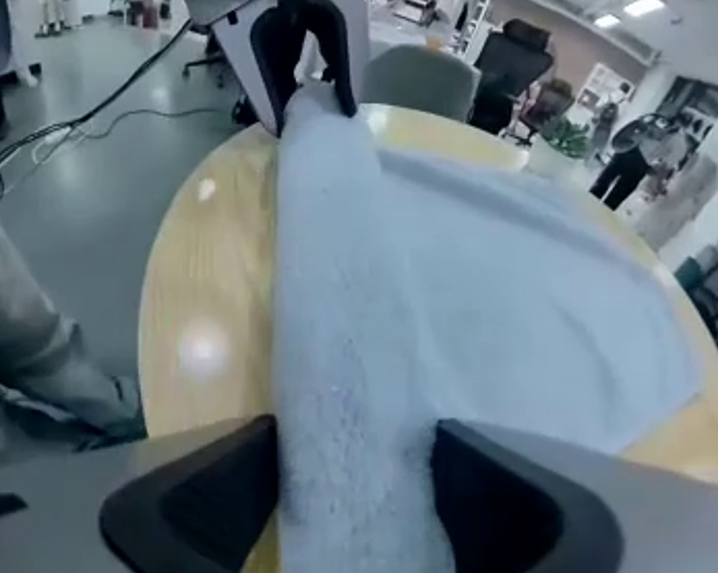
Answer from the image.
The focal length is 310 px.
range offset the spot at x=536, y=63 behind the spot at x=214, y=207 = 141 cm
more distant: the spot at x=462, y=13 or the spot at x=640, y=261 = The spot at x=462, y=13
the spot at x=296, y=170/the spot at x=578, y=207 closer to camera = The spot at x=296, y=170
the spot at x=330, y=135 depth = 20 cm
